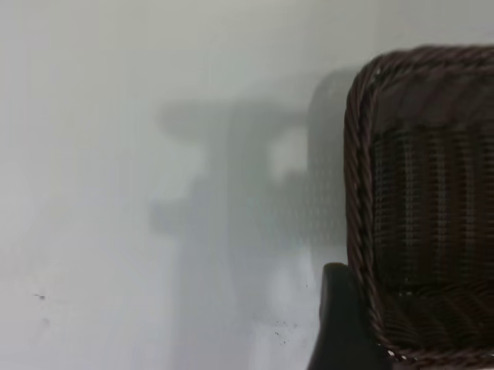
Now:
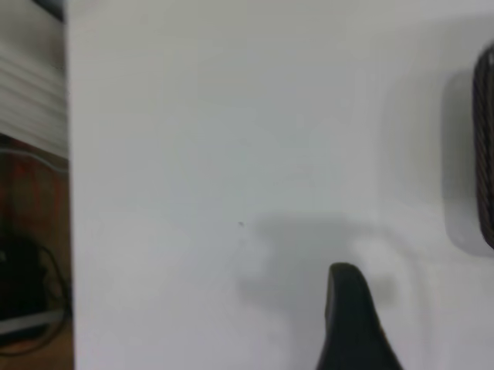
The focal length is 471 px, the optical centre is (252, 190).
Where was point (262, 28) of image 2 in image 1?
out of view
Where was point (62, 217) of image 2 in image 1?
out of view
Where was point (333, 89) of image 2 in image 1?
[159, 94]
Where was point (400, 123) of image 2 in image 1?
[254, 144]
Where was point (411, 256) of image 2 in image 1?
[271, 321]
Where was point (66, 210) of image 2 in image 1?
out of view
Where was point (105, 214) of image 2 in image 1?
out of view
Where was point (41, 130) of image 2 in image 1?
out of view
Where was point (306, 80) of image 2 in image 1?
[118, 79]
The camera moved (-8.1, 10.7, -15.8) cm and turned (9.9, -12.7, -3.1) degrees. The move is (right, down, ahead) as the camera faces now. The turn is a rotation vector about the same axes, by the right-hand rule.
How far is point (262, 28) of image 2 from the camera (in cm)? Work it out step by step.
Same point in image 1: out of view, so can't triangulate
Depth ≈ 58.2 cm
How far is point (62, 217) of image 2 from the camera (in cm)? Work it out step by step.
Same point in image 1: out of view, so can't triangulate
Depth ≈ 160.5 cm
